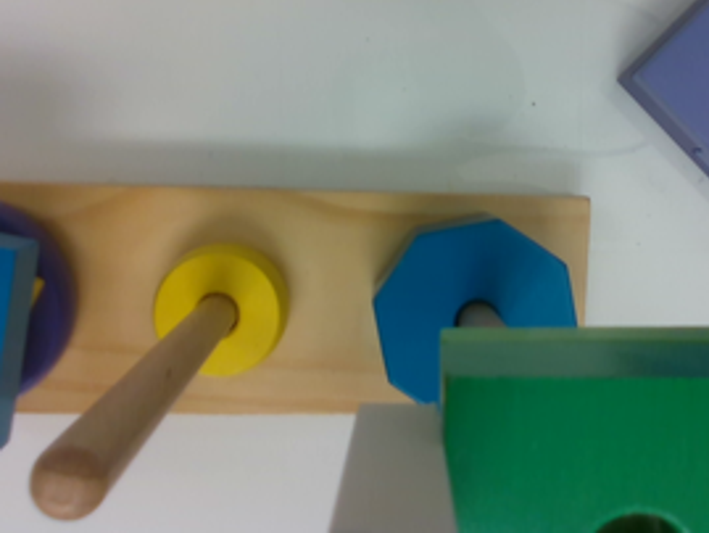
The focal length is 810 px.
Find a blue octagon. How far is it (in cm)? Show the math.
Location: (436, 307)
Edge pixels: (381, 343), (548, 252)
Size in the image = sqrt((548 - 381)**2 + (343 - 252)**2) = 190 px
True size ~ 6.6 cm
Depth = focal length * true size / size in the image = 810 * 6.6 / 190 = 28.1 cm
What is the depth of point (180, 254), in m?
0.30
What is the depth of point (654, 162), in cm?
33.1
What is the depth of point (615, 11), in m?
0.33
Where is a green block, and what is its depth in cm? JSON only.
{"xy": [633, 441], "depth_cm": 12.6}
